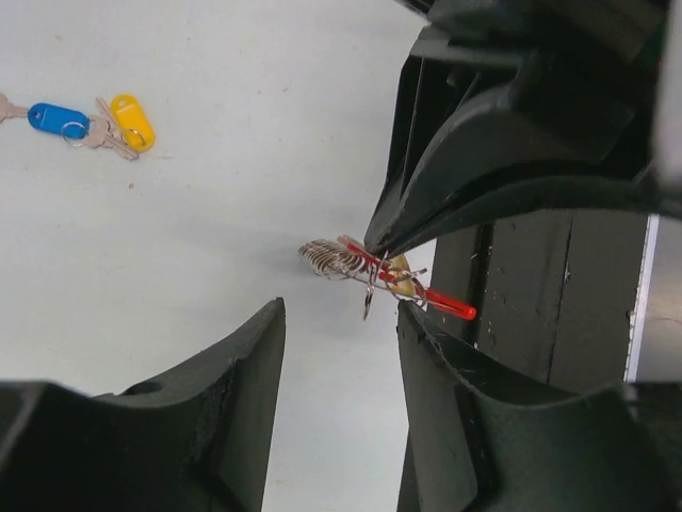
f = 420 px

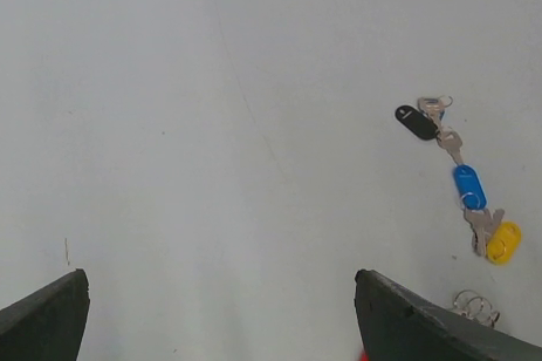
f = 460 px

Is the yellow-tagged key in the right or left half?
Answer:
Right.
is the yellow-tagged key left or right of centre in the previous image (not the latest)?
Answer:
Left.
